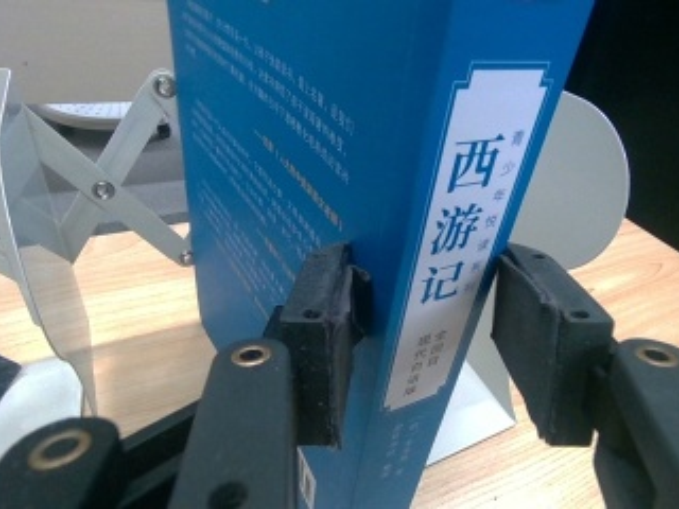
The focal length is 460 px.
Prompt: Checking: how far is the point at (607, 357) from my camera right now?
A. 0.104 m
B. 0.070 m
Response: B. 0.070 m

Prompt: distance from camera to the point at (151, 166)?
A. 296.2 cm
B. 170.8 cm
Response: B. 170.8 cm

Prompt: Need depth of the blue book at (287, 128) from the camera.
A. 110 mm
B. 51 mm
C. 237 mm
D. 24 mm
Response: A. 110 mm

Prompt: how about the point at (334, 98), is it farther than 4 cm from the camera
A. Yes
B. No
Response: A. Yes

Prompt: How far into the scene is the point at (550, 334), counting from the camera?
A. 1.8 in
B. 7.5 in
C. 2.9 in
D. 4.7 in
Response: C. 2.9 in

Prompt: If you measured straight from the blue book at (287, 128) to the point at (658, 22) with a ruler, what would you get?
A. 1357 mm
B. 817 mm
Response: A. 1357 mm

